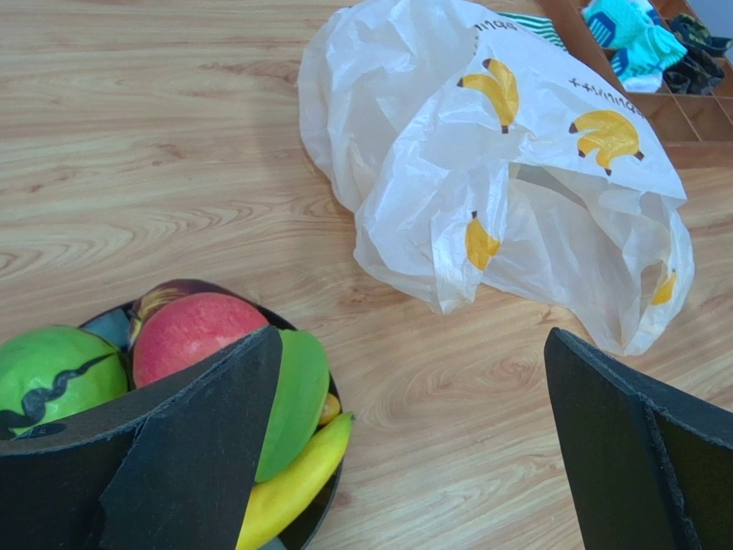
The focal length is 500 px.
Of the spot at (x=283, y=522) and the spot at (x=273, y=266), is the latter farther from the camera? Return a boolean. True
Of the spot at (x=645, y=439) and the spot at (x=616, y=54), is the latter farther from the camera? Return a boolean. True
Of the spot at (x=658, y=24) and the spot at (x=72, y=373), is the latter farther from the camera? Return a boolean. False
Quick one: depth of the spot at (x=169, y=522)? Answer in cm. 8.6 centimetres
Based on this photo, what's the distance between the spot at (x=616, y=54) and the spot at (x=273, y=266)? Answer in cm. 55.2 centimetres
